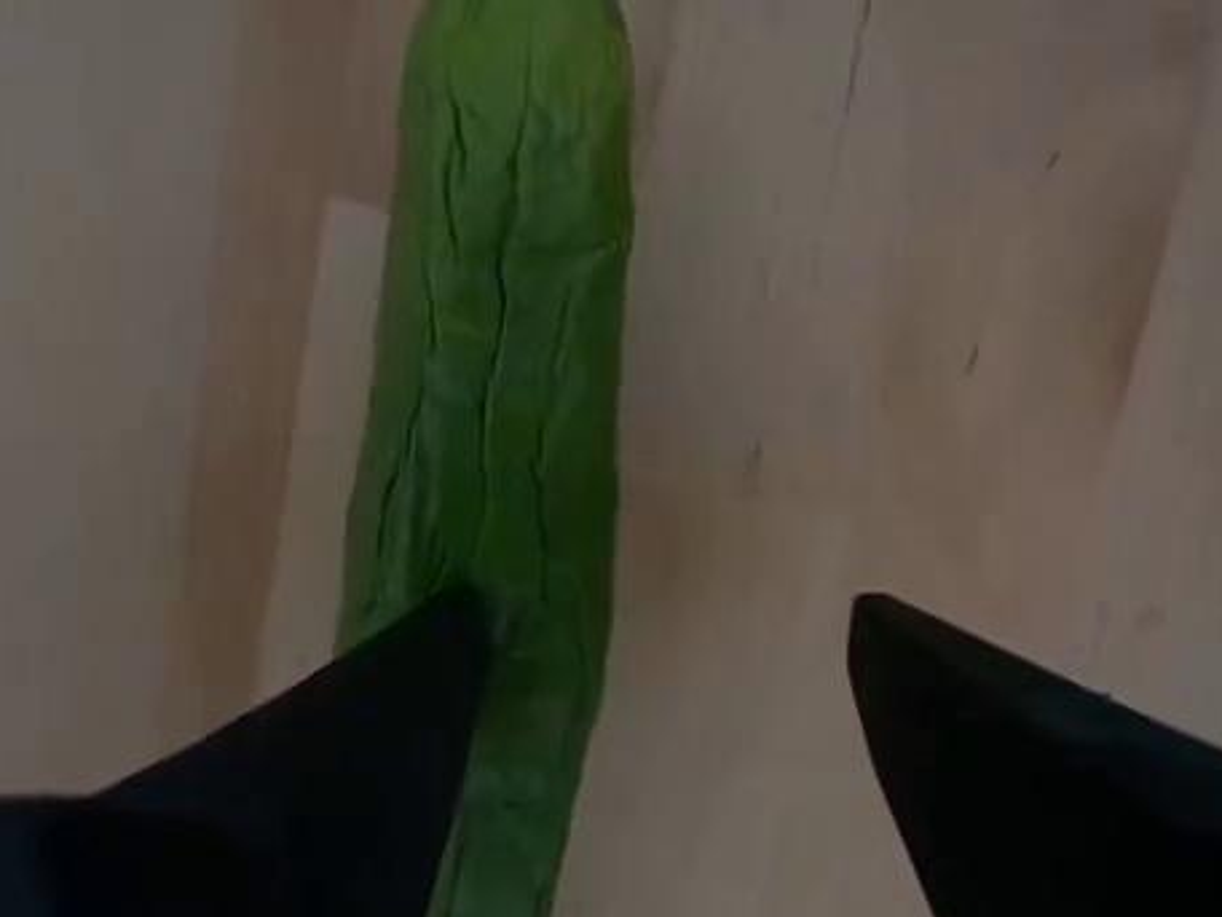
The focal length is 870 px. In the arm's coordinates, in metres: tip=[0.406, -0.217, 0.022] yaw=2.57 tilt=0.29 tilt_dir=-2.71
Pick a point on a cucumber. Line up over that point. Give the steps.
Cucumber: pixel (481, 508)
Going straight down, the gripper lands at: (625, 584)
Gap right in the image ≈ -0.024 m
Gap up in the image ≈ 0.018 m
Image right, in the arm's axes = (cos(yaw), sin(yaw)) = (cos(2.57), sin(2.57)) = (-0.841, 0.541)
Image up, in the arm's axes = (-sin(yaw), cos(yaw)) = (-0.541, -0.841)
Move = gap right × image right + gap up × image up = -0.024 × (-0.841, 0.541) + 0.018 × (-0.541, -0.841) = (0.010, -0.028) m
New position = tip + move = (0.406, -0.217) + (0.010, -0.028) = (0.416, -0.245) m
Length of the move = √(0.010² + (-0.028)²) = 0.030 m
Lined up to begin with (within 0.02 m)? 0.030 ≥ 0.02, so no
